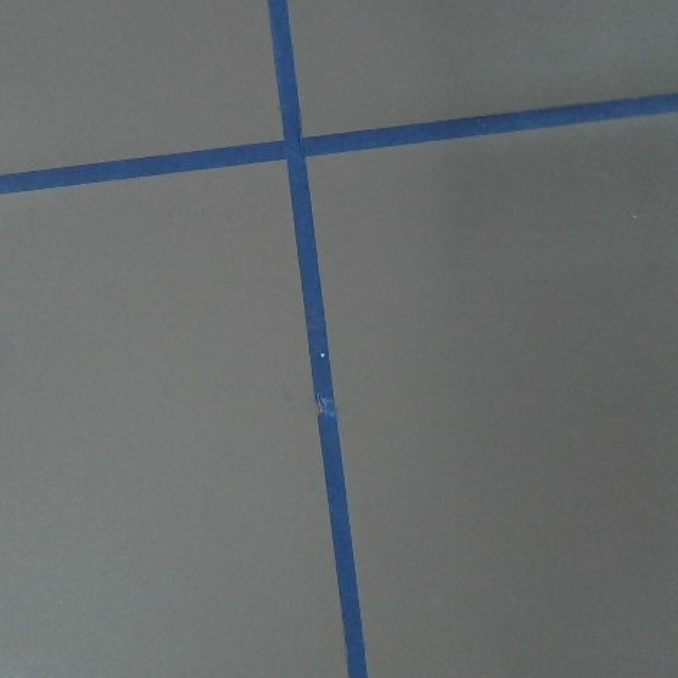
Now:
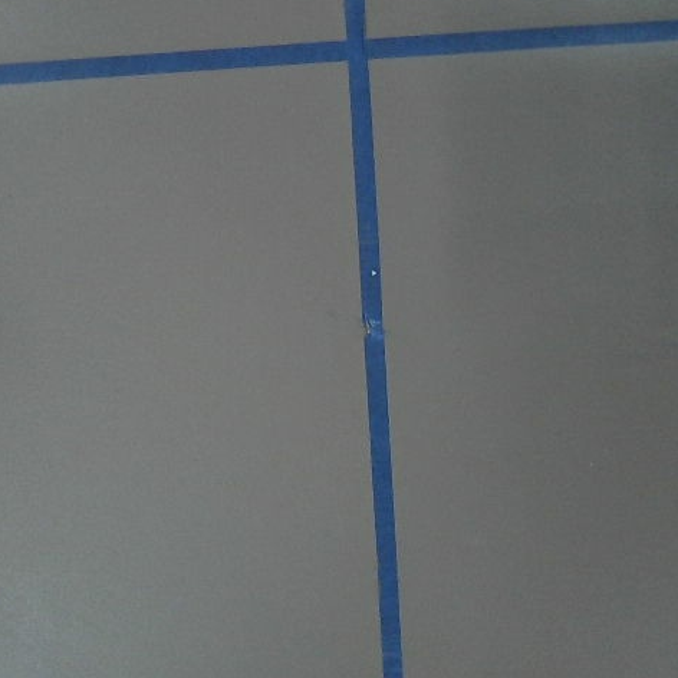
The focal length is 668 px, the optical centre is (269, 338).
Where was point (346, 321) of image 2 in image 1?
[300, 401]
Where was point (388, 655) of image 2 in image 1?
out of view
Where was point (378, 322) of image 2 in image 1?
[330, 400]
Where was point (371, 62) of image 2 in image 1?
[308, 159]
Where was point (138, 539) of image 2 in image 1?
[116, 619]
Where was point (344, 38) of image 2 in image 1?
[281, 138]
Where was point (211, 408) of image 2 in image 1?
[178, 491]
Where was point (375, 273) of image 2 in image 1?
[324, 355]
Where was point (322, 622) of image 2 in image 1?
out of view
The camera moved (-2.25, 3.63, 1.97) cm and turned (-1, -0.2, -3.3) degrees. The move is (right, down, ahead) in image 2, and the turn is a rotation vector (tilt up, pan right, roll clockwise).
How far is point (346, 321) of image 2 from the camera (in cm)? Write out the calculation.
Same point in image 1: (300, 401)
Lens distortion: small
Corrected for the turn = (300, 401) rotated by (1, 0.2, 3.3) degrees = (299, 391)
Shift in y = 391 − 321 = 70 px
Pixels from centre = 391 − 338 = 53 px
Depth = (focal length × move down − pixels from centre × move ahead) / shift = (668 × 3.63 − 53 × 1.97) / 70 = (2424.84 − 104.41) / 70 = 2320.43 / 70 = 33.1 cm
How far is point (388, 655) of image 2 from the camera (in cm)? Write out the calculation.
Same point in image 1: out of view, so can't triangulate
Estimated depth ≈ 33.6 cm
